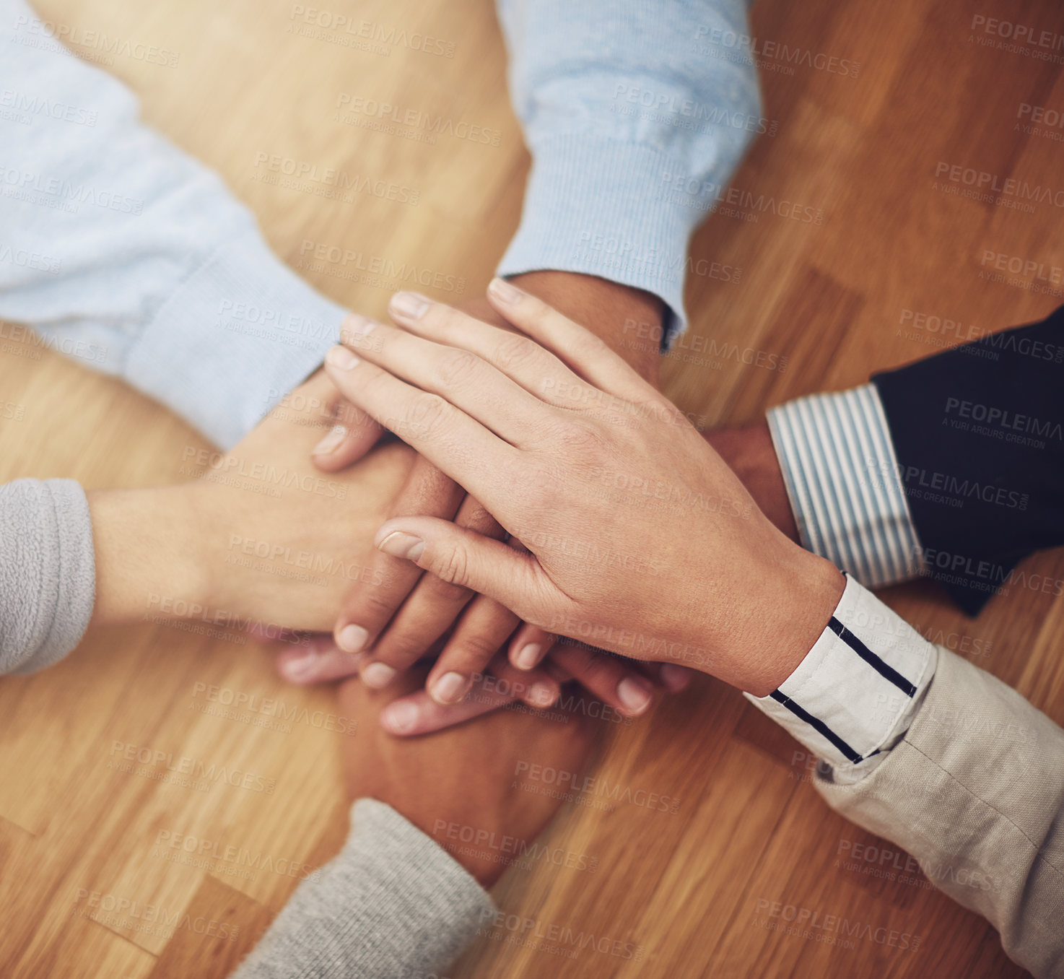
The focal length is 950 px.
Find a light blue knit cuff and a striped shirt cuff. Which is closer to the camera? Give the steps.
Light blue knit cuff: pixel (233, 339), depth ≈ 39.4 cm
Striped shirt cuff: pixel (855, 685), depth ≈ 33.5 cm
Compare the depths: 33.5 < 39.4
Answer: striped shirt cuff
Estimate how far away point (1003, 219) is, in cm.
43.8
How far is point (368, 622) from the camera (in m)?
0.371
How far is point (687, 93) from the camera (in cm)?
39.9
